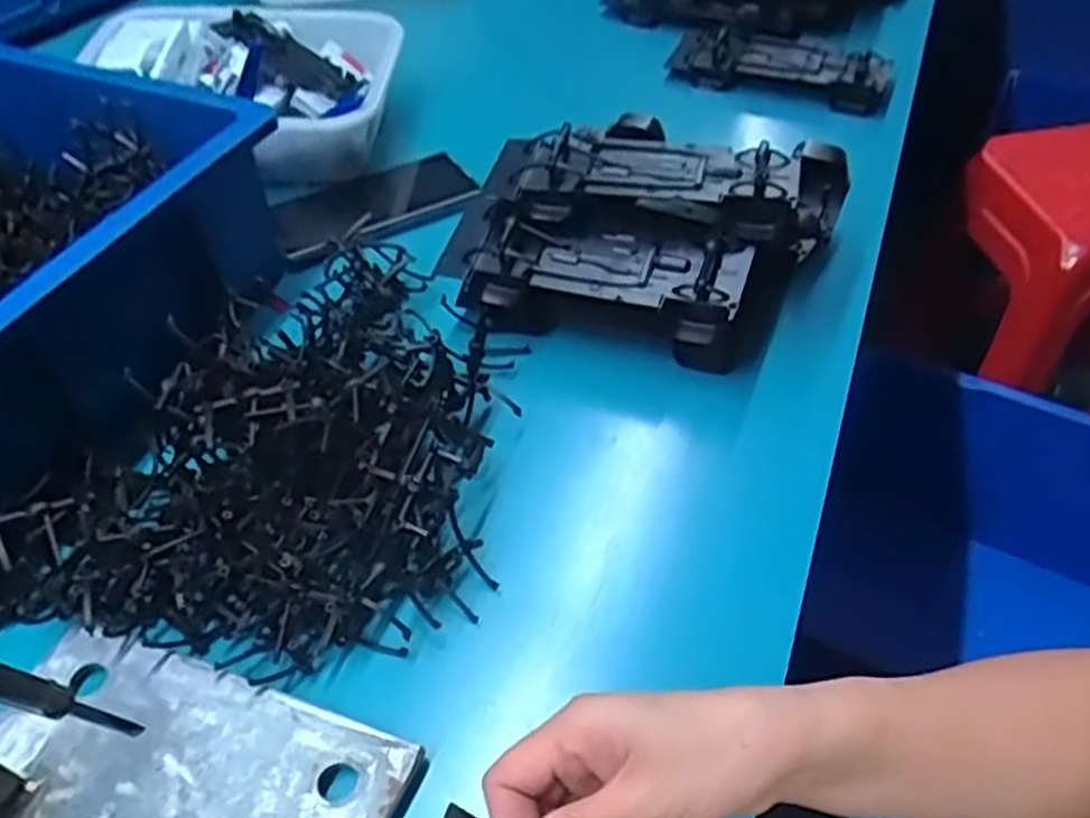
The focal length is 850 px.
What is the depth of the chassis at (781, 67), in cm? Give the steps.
Endpoints: (674, 48), (893, 88)
Real size ≈ 19.5 cm
Apparent size = √((893 − 674)² + (88 − 48)²) = 223 px
Distance = focal length × real size ÷ apparent size = 850 × 19.5 ÷ 223 = 74.3 cm
